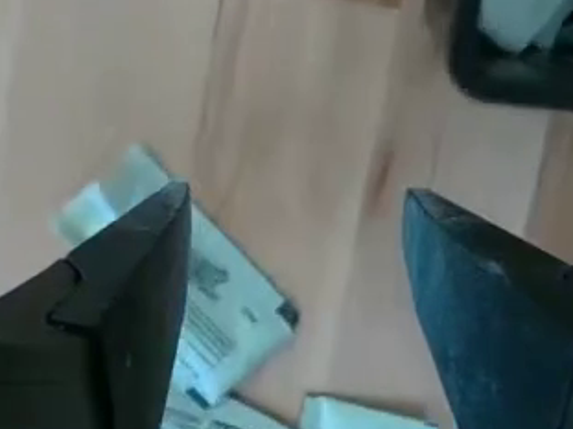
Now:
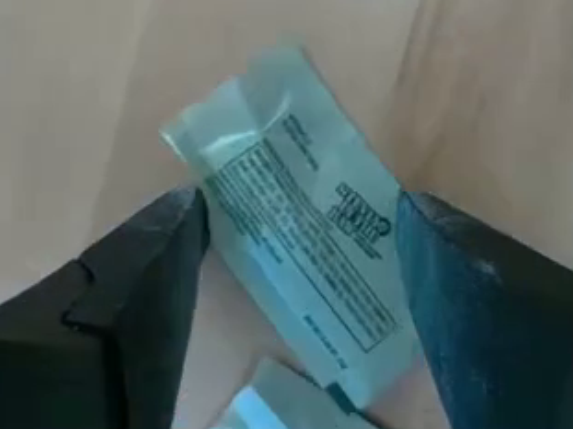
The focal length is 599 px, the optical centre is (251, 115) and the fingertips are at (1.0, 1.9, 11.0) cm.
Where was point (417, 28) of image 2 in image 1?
[209, 96]
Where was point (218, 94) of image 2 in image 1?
[85, 195]
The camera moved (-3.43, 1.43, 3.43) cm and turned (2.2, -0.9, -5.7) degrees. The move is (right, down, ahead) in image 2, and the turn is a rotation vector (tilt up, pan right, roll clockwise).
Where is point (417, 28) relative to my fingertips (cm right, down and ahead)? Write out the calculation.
Match in image 1: (209, 96)
Lens distortion: small
Corrected for the turn = (209, 96) rotated by (-2.2, 0.9, 5.7) degrees = (219, 115)
Shift in x = 219 - 417 = -198 px
Pixels from centre = 219 - 251 = -32 px
Depth = (focal length × move right - pixels from centre × move ahead) / shift = (599 × (-3.43) - (-32) × 3.43) / (-198) = (-2054.57 - (-109.76)) / (-198) = -1944.81 / (-198) = 9.8 cm
Right of the camera = (x - centre x) × depth / focal length = (417 - 251) × 9.8 / 599 = 2.7 cm
Down from the camera = (y - centre y) × depth / focal length = (28 - 115) × 9.8 / 599 = -1.4 cm
From the fingertips = (right, down, depth) - fingertips = (2.7, -1.4, 9.8) - (1.0, 1.9, 11.0) = (1.7, -3.3, -1.2) cm
Is that point where the fingertips would close? no
